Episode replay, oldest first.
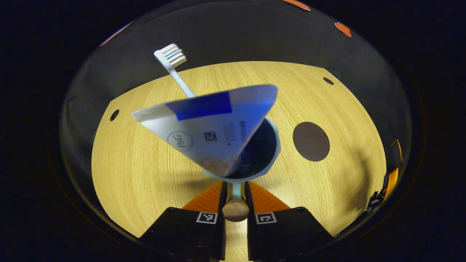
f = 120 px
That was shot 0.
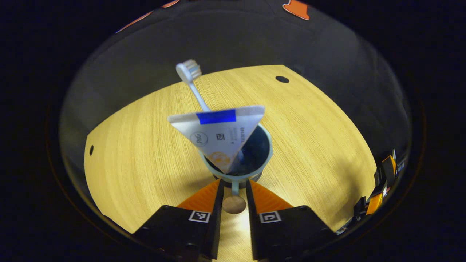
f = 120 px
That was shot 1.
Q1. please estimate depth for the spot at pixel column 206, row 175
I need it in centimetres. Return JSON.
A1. {"answer_cm": 23}

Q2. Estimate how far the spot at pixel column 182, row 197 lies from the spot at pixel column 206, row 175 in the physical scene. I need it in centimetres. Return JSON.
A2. {"answer_cm": 8}

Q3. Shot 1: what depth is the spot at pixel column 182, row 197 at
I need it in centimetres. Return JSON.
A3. {"answer_cm": 20}

